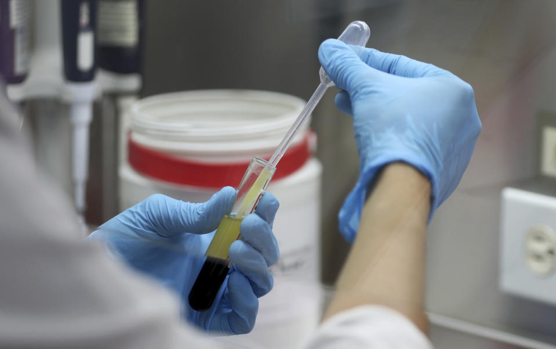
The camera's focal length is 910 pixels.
Question: What's the distance from my viewpoint to the blue nitrile glove located at 402,119 in inches?
Answer: about 22.9 in

Question: For the surface at 467,13 and the surface at 100,276, how much farther from the camera is the first in inches?
Answer: about 9.1 in

Question: Could you work out the distance between the blue nitrile glove located at 402,119 and the surface at 467,13 in inches?
Answer: about 5.3 in

Question: Say the depth of the surface at 238,211. (Unit: inches)
Answer: about 24.3 in

Question: Looking at this photo, what's the depth of the surface at 210,259 in inches?
Answer: about 23.7 in

Question: Tell me the distance between the surface at 100,276 and the surface at 210,259. (Unit: inches)
Answer: about 6.8 in

